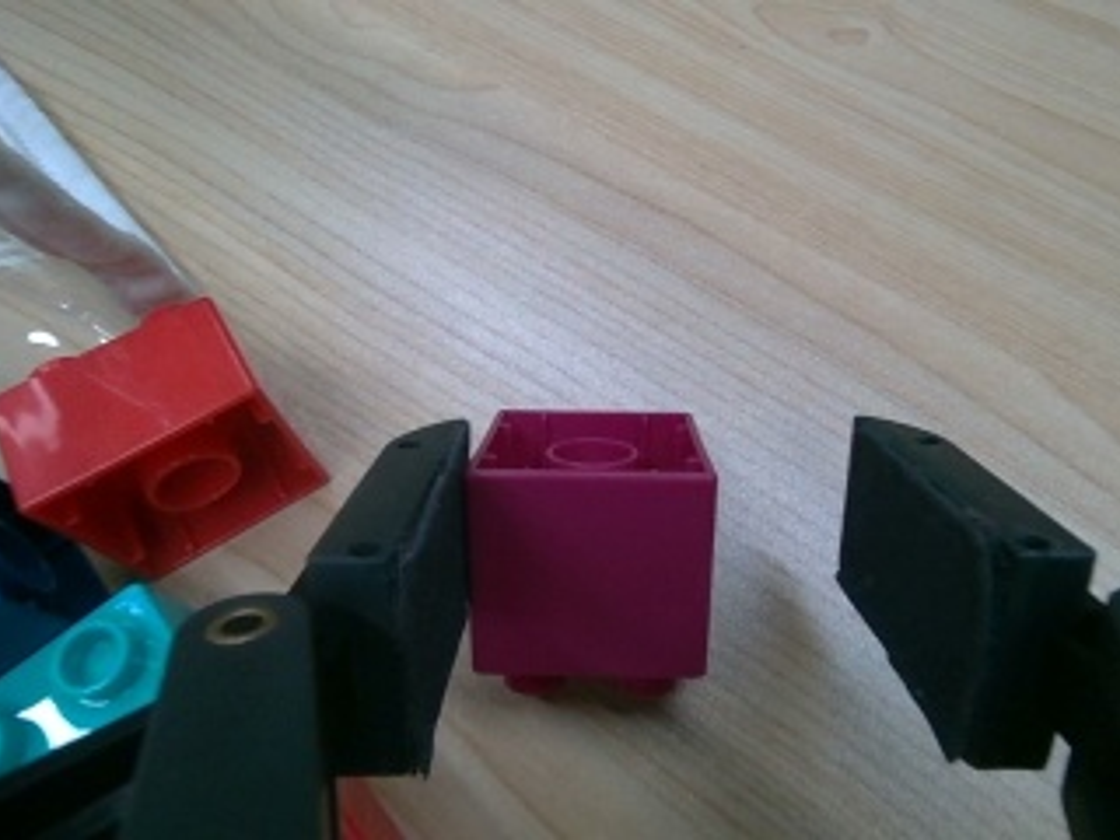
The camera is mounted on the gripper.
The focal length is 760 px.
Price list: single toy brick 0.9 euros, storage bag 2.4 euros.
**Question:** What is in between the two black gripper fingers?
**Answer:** An upside-down magenta toy brick

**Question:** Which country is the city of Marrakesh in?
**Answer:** Morocco

**Question:** To grasp the magenta block at 593,540, what opening width is needed (centimetres)?
**Answer:** 2.6 cm

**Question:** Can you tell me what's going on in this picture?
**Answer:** A black two-fingered gripper is open over a light wood-grain surface, with a magenta toy brick turned upside down between its fingers. Off to the left are more plastic bricks in red, teal and dark blue. A piece of clear, shiny plastic lies behind them near the edge.

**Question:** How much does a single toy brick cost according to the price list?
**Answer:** 0.9 euros

